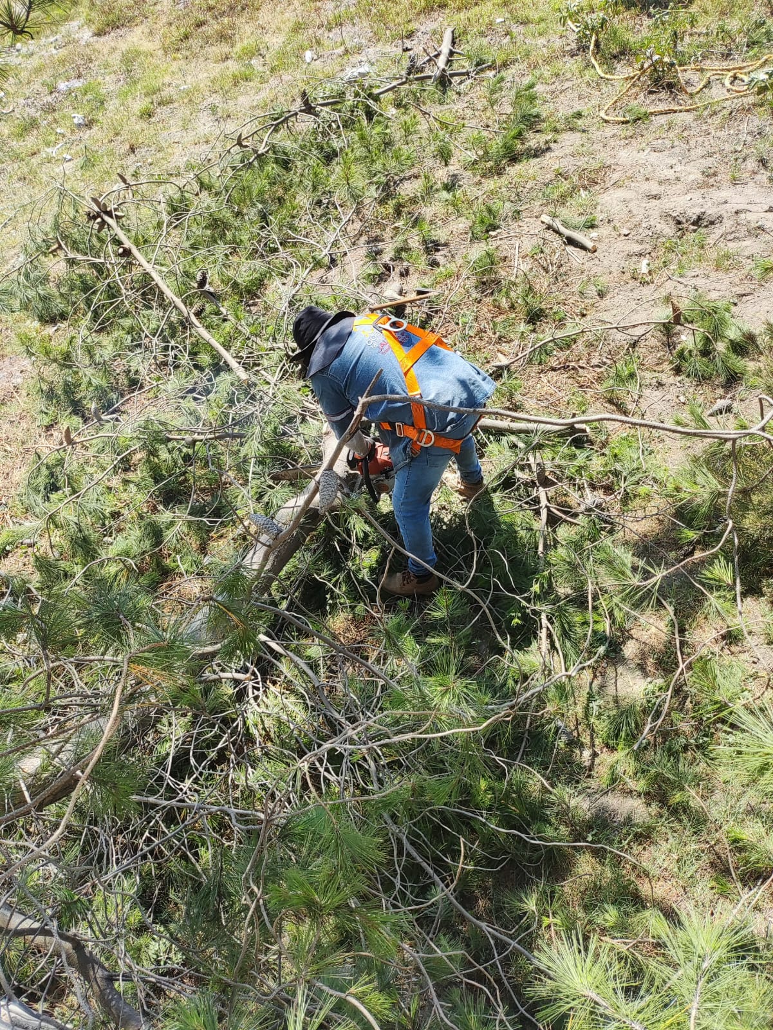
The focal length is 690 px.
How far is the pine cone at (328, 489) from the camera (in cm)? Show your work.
Opposite edges: (324, 470), (324, 512)
Real size ≈ 13.1 cm
Size in the image = 512 - 470 = 42 px
Distance from the camera = focal length · real size / size in the image = 690 · 13.1 / 42 = 215.2 cm
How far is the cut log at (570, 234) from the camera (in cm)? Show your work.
Opposite edges: (540, 217), (596, 252)
Real size ≈ 38.8 cm
Size in the image = √((596 - 540)² + (252 - 217)²) = 66 px
Distance from the camera = focal length · real size / size in the image = 690 · 38.8 / 66 = 405.6 cm
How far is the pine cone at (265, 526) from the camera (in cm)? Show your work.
Opposite edges: (251, 513), (279, 535)
Real size ≈ 12.0 cm
Size in the image = √((279 - 251)² + (535 - 513)²) = 36 px
Distance from the camera = focal length · real size / size in the image = 690 · 12.0 / 36 = 230.0 cm
